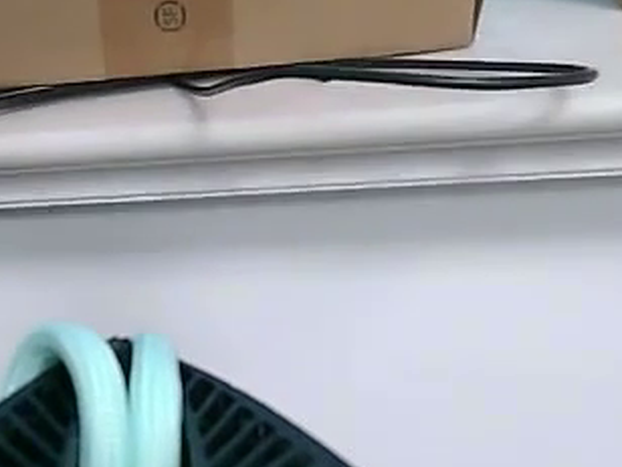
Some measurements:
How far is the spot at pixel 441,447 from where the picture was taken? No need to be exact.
Approx. 36 cm.

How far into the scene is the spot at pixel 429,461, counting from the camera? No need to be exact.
Approx. 36 cm.

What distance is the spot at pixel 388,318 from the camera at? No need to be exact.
Approx. 34 cm.

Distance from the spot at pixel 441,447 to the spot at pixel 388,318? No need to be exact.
Approx. 6 cm.

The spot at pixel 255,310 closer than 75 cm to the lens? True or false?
True.

